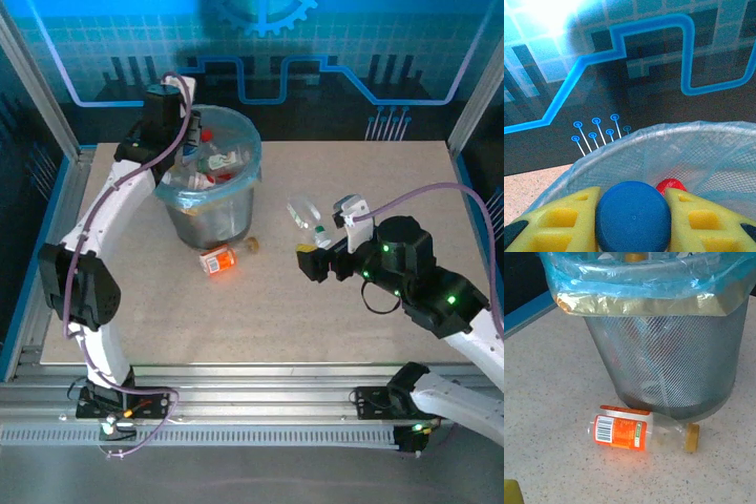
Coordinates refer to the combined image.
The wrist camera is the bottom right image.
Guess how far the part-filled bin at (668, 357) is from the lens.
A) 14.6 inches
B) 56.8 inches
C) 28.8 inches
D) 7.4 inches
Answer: A) 14.6 inches
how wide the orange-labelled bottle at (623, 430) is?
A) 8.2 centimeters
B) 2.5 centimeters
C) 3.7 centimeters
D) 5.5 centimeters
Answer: D) 5.5 centimeters
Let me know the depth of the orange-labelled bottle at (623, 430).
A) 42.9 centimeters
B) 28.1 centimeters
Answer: A) 42.9 centimeters
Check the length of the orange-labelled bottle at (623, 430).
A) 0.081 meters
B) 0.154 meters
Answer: B) 0.154 meters
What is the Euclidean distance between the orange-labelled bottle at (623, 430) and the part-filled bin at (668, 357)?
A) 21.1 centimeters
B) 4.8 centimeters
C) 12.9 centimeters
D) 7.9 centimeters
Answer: C) 12.9 centimeters
